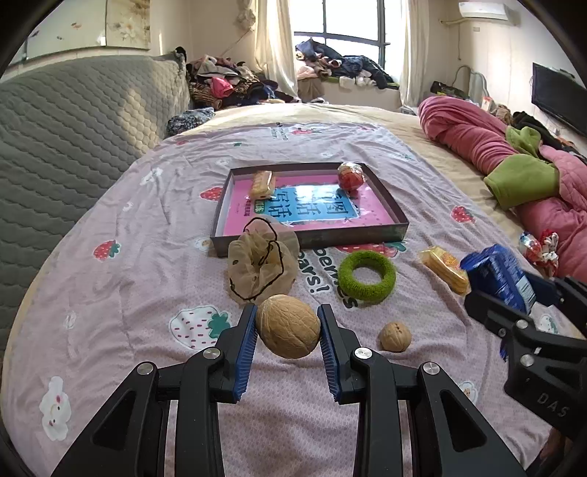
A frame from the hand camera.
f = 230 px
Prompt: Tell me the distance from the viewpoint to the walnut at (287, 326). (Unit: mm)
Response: About 98 millimetres.

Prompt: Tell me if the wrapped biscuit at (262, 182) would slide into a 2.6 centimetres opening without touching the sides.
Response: No.

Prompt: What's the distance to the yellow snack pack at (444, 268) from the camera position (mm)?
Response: About 252 millimetres.

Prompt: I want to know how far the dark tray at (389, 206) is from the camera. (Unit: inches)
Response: About 15.1 inches.

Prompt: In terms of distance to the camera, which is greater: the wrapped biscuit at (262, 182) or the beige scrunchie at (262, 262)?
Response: The wrapped biscuit.

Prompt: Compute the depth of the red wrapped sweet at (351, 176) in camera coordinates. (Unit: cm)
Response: About 40.2 centimetres.

